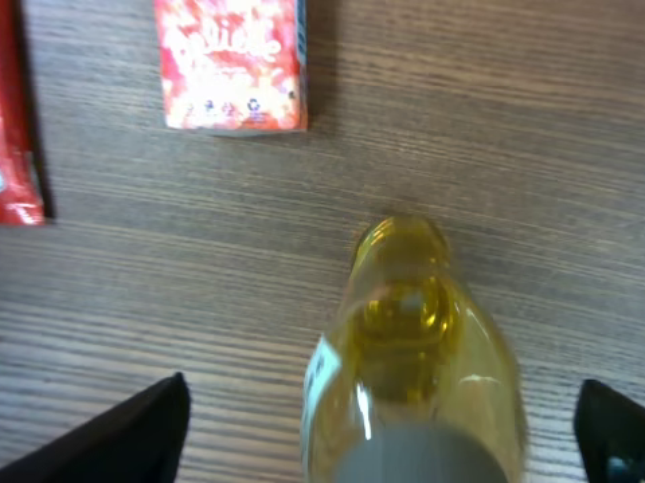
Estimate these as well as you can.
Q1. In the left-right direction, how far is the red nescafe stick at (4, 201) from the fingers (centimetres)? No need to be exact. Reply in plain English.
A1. The sideways correction needed to align the end effector with the red nescafe stick at (4, 201) is 17 centimeters left.

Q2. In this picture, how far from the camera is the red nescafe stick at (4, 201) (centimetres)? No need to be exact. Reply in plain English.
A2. The depth of the red nescafe stick at (4, 201) is 20 centimeters.

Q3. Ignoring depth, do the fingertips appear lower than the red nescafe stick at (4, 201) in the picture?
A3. Yes.

